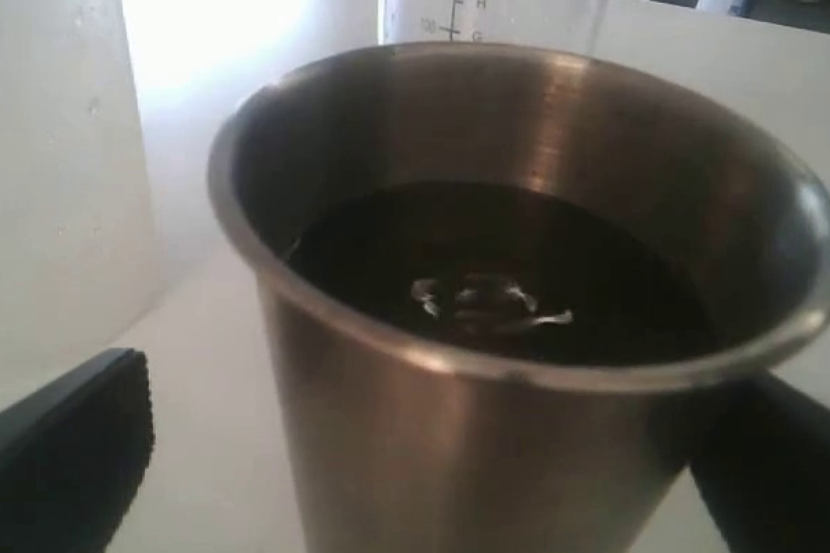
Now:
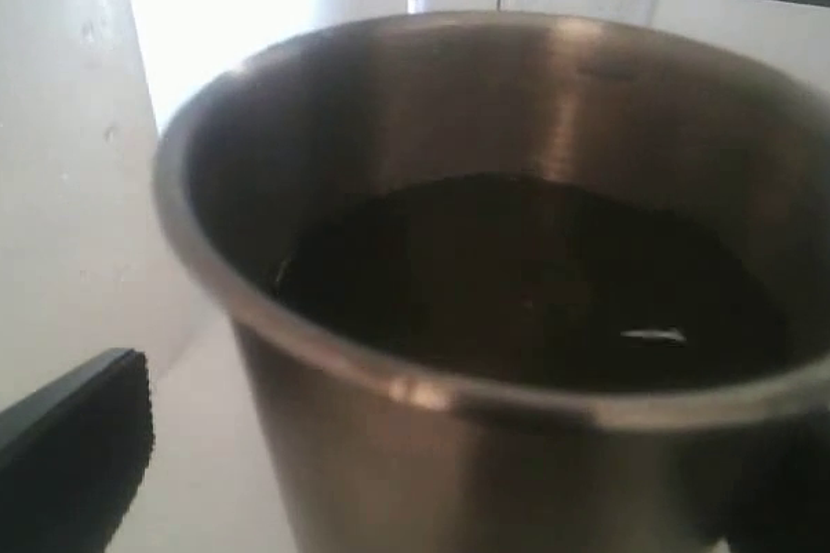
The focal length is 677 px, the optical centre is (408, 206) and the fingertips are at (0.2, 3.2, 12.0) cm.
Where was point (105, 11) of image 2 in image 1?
out of view
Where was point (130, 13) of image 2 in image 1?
[119, 1]
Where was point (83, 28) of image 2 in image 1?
[74, 13]
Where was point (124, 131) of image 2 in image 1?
[107, 105]
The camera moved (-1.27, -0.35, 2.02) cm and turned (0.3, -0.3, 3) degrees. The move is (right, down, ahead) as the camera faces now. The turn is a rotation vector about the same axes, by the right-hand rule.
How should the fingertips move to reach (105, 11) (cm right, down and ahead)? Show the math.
Match in image 1: out of view, so can't triangulate
Estimated depth ≈ 15.5 cm
Right of the camera = (x − centre x) × depth ÷ focal length = (105 − 408) × 15.5 ÷ 677 = -6.9 cm
Down from the camera = (y − centre y) × depth ÷ focal length = (11 − 206) × 15.5 ÷ 677 = -4.5 cm
Offset = (right, down, depth) − fingertips = (-6.9, -4.5, 15.5) − (0.2, 3.2, 12.0) = (-7.1, -7.7, 3.5) cm
Between the fingers? no
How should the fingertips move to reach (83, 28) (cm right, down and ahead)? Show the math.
Match in image 1: (74, 13)
Lens distortion: small, but the point shifts too little to triangulate reliably
Estimated depth ≈ 15.0 cm
Right of the camera = (x − centre x) × depth ÷ focal length = (83 − 408) × 15.0 ÷ 677 = -7.2 cm
Down from the camera = (y − centre y) × depth ÷ focal length = (28 − 206) × 15.0 ÷ 677 = -3.9 cm
Offset = (right, down, depth) − fingertips = (-7.2, -3.9, 15.0) − (0.2, 3.2, 12.0) = (-7.4, -7.1, 3.0) cm
Between the fingers? no
